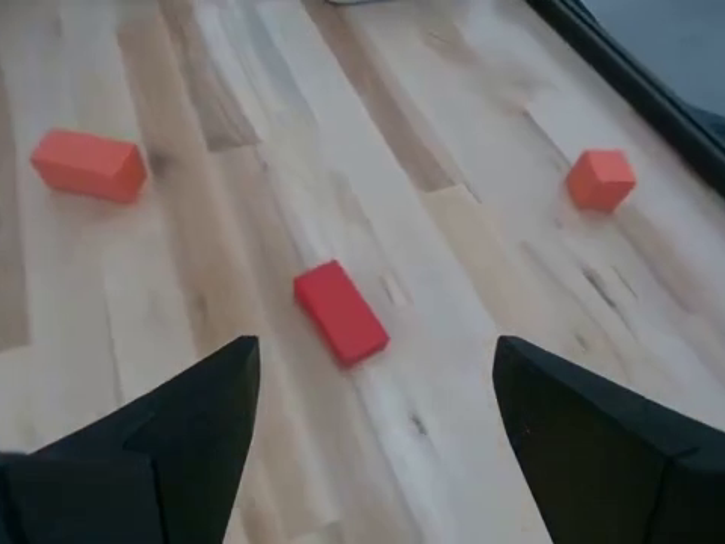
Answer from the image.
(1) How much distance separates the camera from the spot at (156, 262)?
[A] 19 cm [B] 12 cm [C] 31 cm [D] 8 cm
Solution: C
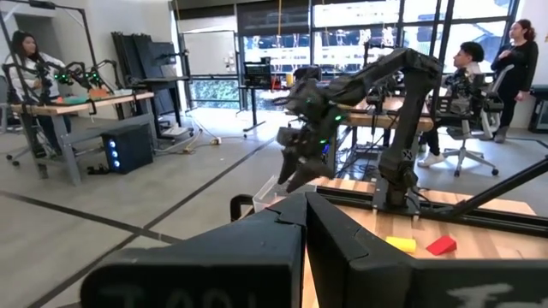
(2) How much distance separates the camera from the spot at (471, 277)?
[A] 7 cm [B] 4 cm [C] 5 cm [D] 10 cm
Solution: B
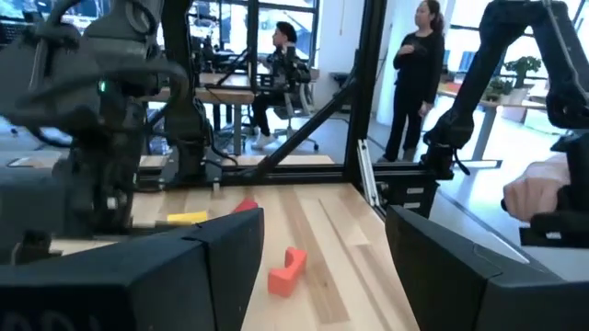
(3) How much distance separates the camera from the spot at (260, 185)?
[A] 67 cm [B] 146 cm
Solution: A
